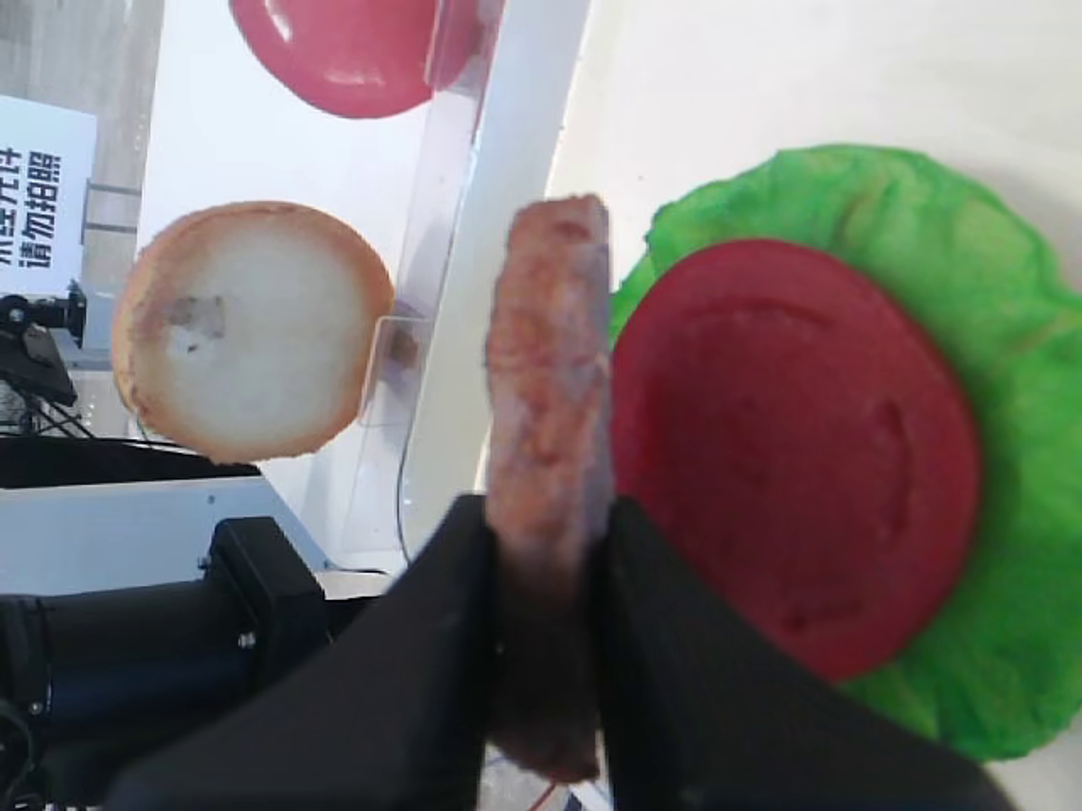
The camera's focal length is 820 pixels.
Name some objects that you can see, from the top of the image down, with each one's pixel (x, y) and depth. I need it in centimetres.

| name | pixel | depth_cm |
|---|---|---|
| red round slice | [344, 58] | 25.2 |
| bread bun | [244, 332] | 28.0 |
| red round slice | [805, 445] | 14.6 |
| clear plastic holder | [369, 536] | 30.3 |
| green lettuce leaf | [998, 671] | 12.7 |

